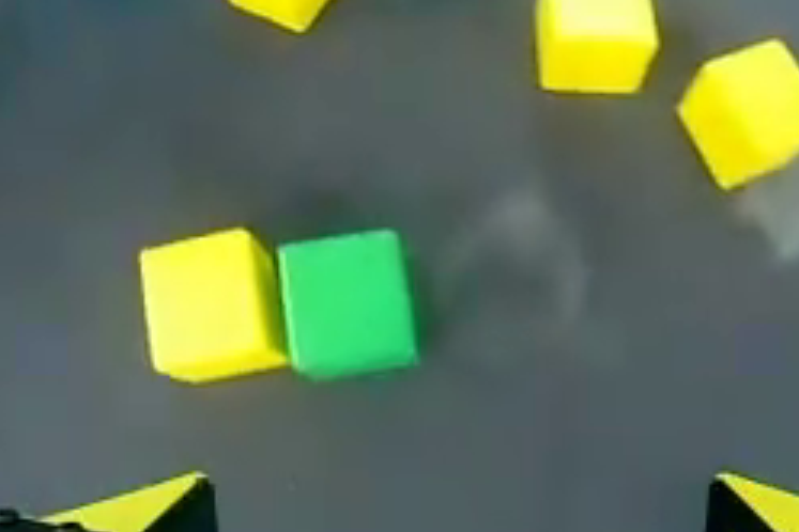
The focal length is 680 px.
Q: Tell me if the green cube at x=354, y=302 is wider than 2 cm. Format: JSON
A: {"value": true}
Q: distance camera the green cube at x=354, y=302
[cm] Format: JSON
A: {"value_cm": 15}
